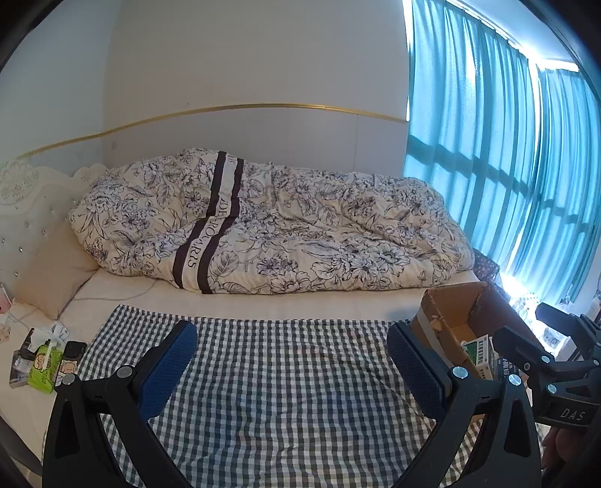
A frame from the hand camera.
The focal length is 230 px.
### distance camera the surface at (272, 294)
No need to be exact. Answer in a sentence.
From the lens, the surface at (272, 294) is about 63 cm away.

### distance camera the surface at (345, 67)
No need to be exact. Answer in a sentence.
From the lens, the surface at (345, 67) is about 92 cm away.

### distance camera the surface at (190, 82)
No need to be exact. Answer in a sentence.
From the lens, the surface at (190, 82) is about 95 cm away.

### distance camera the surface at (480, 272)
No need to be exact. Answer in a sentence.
From the lens, the surface at (480, 272) is about 149 cm away.

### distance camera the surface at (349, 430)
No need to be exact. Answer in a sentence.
From the lens, the surface at (349, 430) is about 30 cm away.

